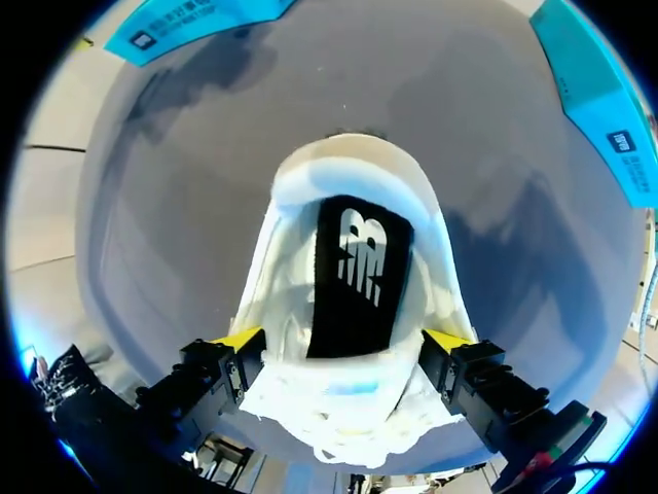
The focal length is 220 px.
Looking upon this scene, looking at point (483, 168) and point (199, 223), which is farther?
point (199, 223)

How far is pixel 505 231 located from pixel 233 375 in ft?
0.747

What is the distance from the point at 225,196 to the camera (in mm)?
176

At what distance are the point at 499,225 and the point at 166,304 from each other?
0.380m

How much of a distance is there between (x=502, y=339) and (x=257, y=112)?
342 millimetres

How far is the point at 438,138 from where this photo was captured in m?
0.156

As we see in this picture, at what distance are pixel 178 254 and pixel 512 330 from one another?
378mm

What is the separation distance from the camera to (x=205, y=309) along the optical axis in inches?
7.62

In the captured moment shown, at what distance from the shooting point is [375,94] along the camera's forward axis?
0.506ft

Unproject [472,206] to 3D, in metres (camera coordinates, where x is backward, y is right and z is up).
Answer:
(-0.162, 0.112, 0.041)

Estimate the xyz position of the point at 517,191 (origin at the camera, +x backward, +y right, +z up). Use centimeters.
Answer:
(-15.6, 17.1, 6.0)

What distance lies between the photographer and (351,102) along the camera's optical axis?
0.515 feet

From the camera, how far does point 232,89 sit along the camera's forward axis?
0.523ft

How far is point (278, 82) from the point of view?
157 mm

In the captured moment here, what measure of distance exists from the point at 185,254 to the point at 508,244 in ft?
1.074

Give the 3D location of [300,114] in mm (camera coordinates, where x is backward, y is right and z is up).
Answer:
(-161, -38, 123)

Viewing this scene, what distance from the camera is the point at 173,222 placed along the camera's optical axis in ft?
0.602

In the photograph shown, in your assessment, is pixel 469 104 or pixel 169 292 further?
pixel 169 292

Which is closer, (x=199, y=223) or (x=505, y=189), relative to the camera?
(x=505, y=189)

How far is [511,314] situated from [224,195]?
0.312m

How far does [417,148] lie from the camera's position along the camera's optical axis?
15.9 cm
